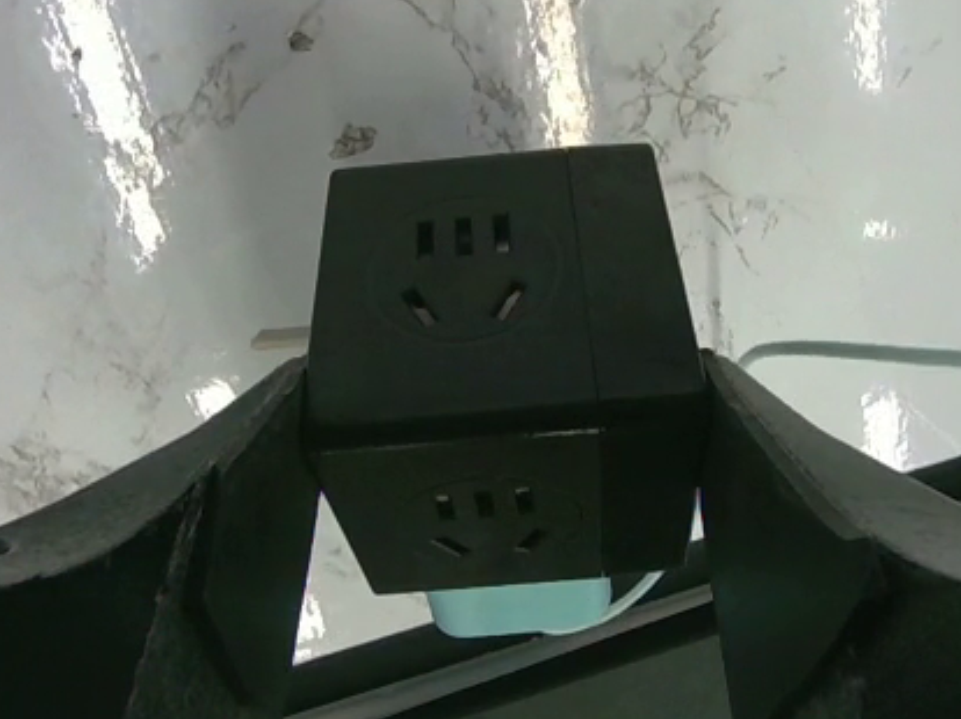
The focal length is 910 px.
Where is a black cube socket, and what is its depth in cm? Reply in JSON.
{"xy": [509, 402], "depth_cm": 12.8}
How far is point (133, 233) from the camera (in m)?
0.200
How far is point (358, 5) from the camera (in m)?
0.195
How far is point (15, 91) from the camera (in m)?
0.184
